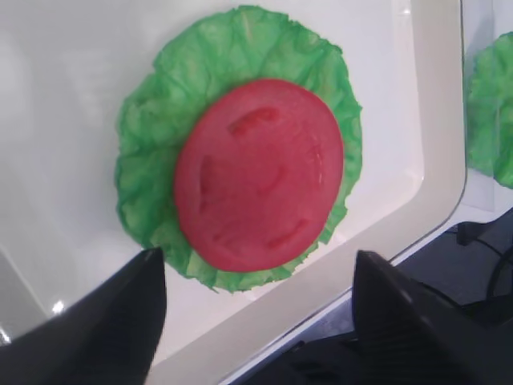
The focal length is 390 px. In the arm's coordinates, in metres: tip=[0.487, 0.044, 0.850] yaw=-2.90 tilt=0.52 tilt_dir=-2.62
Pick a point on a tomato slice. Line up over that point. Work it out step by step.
Tomato slice: pixel (259, 170)
Going straight down, the gripper lands at: (211, 225)
Gap right in the picture ≈ 0.021 m
Gap up in the picture ≈ 0.021 m
Picture right, in the arm's axes = (cos(yaw), sin(yaw)) = (cos(-2.90), sin(-2.90)) = (-0.971, -0.239)
Picture up, in the arm's axes = (-sin(yaw), cos(yaw)) = (0.239, -0.971)
Move = gap right * picture right + gap up * picture up = 0.021 * (-0.971, -0.239) + 0.021 * (0.239, -0.971) = (-0.015, -0.025) m
New position = tip + move = (0.487, 0.044) + (-0.015, -0.025) = (0.472, 0.019) m
Distance to move = sqrt((-0.015)^2 + (-0.025)^2) = 0.029 m
Lined up to begin with (within 0.02 m)? 0.029 >= 0.02, so no
